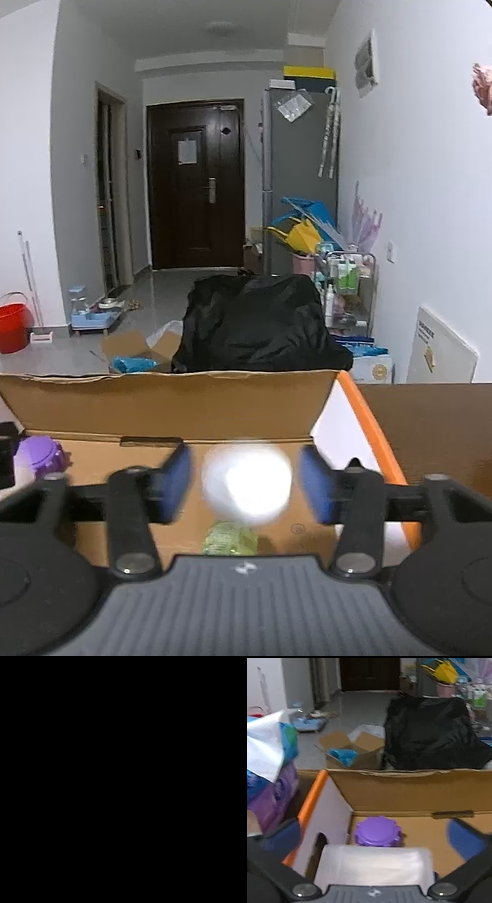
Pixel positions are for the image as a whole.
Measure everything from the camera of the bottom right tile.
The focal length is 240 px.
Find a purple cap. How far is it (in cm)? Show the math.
Position in the image: (377, 830)
Opposite edges: (353, 831), (402, 831)
Size in pixels = 402 − 353 = 49 px
Actual size ≈ 5.4 cm
Distance = focal length × actual size ÷ size in pixels = 240 × 5.4 ÷ 49 = 26.4 cm
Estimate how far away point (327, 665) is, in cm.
361.1
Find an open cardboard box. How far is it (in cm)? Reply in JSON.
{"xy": [443, 794], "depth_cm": 28.7}
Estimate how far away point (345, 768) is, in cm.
152.0
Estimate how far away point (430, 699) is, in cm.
131.8
